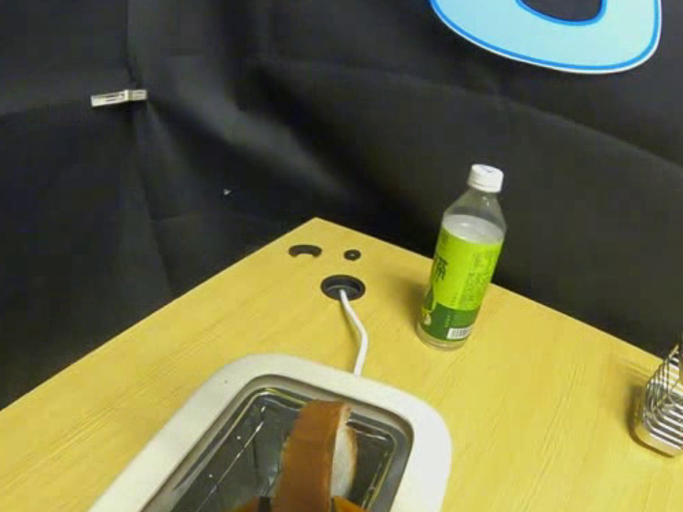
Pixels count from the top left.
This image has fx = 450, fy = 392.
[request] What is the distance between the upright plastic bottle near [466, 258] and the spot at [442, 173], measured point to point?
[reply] 0.247 m
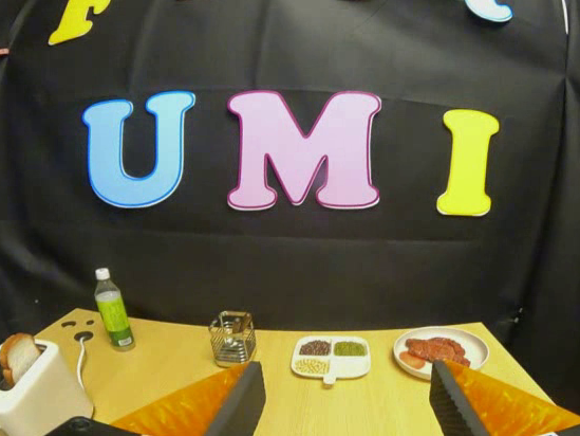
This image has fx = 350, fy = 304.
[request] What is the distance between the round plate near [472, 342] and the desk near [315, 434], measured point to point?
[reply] 0.435 m
